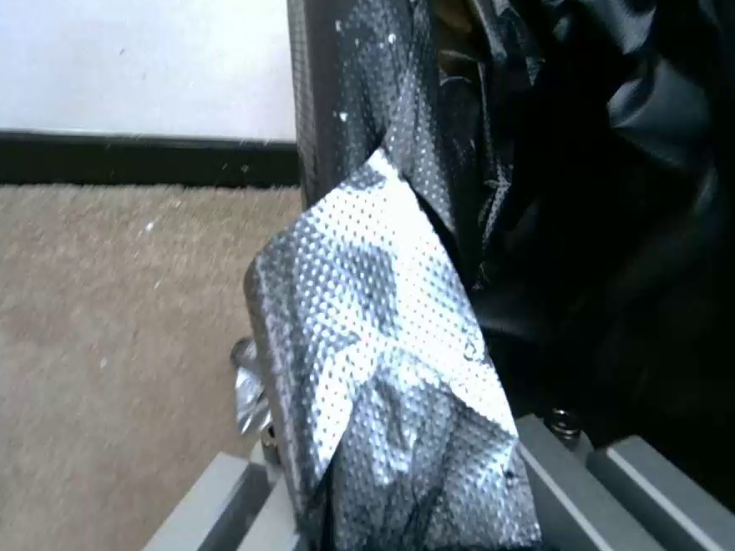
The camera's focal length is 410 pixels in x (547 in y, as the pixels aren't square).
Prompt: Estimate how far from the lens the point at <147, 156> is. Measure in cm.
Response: 46.0 centimeters

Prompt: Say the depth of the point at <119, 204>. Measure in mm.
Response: 465 millimeters

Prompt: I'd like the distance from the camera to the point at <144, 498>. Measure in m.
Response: 0.351 meters

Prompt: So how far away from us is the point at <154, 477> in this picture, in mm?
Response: 359 millimeters

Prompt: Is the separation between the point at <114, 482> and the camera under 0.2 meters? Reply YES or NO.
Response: NO

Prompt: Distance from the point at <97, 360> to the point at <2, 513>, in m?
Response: 0.112 meters

